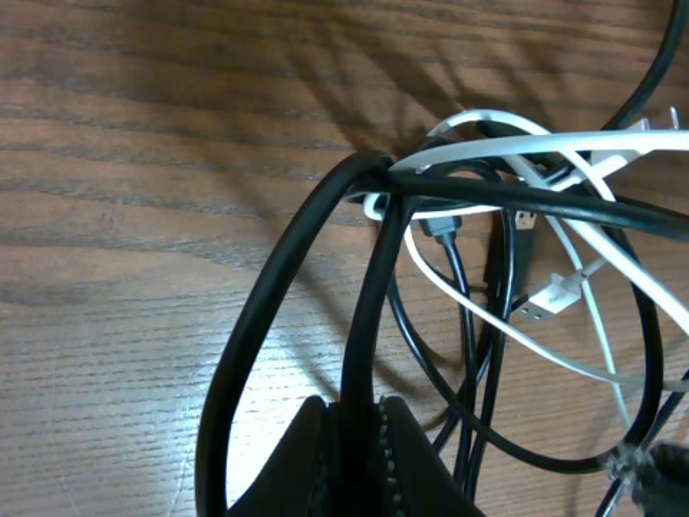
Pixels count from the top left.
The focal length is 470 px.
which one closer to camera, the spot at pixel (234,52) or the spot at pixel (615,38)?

The spot at pixel (234,52) is in front.

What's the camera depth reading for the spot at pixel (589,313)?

The spot at pixel (589,313) sits about 20.5cm away.

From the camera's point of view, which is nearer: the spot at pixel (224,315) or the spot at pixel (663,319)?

Looks like the spot at pixel (224,315).

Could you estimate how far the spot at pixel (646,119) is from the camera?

Roughly 18.9cm from the viewpoint.

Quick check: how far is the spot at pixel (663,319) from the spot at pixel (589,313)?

Roughly 4.5cm.

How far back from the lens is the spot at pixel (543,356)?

I'd estimate 20.4cm.

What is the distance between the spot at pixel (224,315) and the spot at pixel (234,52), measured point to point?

Around 8.8cm.

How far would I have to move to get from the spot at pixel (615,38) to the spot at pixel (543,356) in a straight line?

13.4cm or so.

